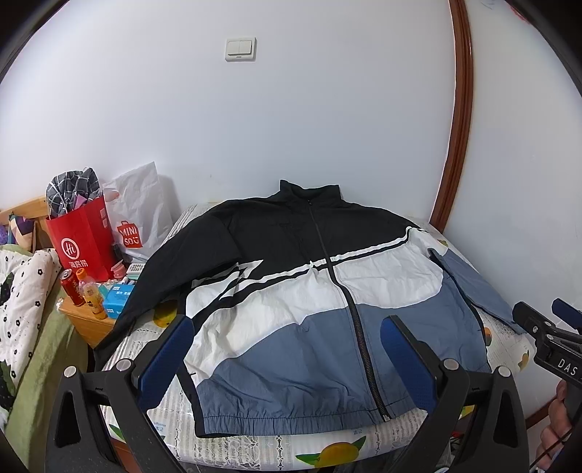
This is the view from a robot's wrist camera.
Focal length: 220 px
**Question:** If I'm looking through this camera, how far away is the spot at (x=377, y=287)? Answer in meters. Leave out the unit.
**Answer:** 0.391

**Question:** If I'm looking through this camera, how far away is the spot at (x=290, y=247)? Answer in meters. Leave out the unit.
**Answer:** 0.495

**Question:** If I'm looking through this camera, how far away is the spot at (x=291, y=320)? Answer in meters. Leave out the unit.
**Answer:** 0.315

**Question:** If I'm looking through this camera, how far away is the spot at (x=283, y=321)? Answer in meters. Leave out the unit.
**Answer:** 0.309

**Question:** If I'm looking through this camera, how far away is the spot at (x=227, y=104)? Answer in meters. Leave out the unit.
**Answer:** 0.526

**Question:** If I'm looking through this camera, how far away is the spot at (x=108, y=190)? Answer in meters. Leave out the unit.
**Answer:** 0.476

